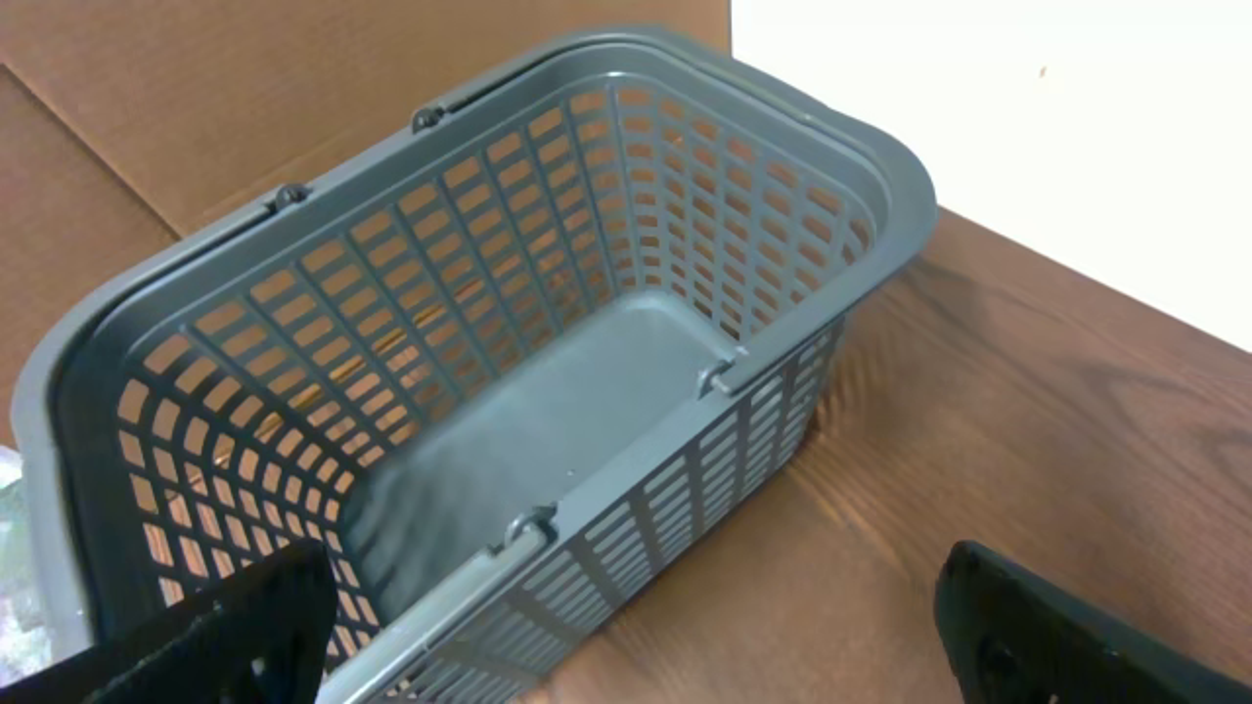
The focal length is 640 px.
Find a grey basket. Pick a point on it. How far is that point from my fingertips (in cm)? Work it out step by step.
Where the fingertips would meet: pixel (624, 578), depth: about 9.5 cm
Grey basket: pixel (462, 370), depth: about 54.8 cm
Forward = object depth - fingertip depth = 54.8 - 9.5 = 45.3 cm
Right of the fingertips: about -14.4 cm
Down from the fingertips: about -1.9 cm
Total distance = sqrt(forward^2 + right^2 + down^2) = sqrt(45.3^2 + (-14.4)^2 + (-1.9)^2) = 47.6 cm
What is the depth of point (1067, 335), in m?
0.561
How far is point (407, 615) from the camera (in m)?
0.232
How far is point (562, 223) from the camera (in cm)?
52.3
